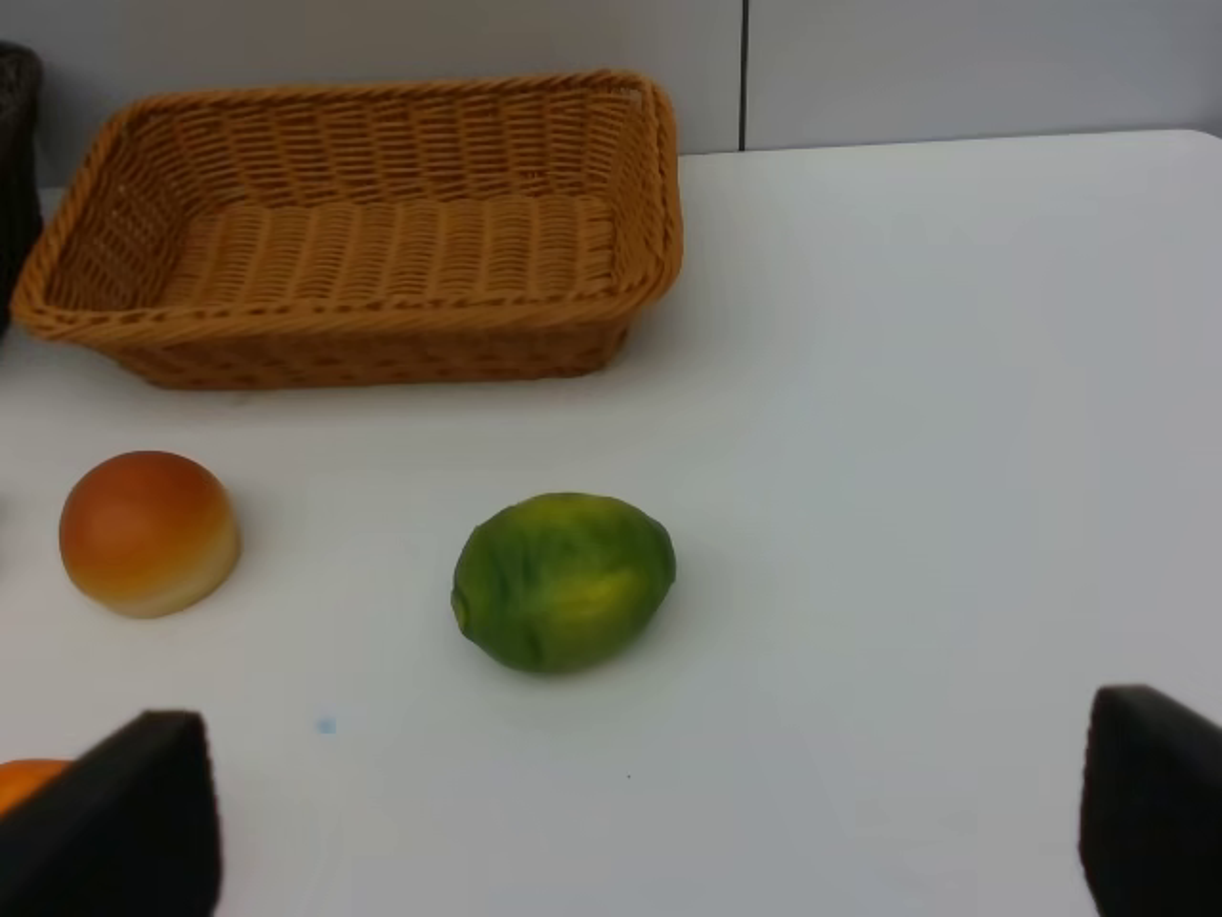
Q: How much jaw opening does the green fruit located at <564, 581> require?
A: Around 3.1 inches
Q: which one is more distant the red-yellow fruit located at <147, 532> or the orange-tan basket located at <354, 239>
A: The orange-tan basket
Q: For this image, determine the depth of the green fruit located at <564, 581>.
A: Around 15.7 inches
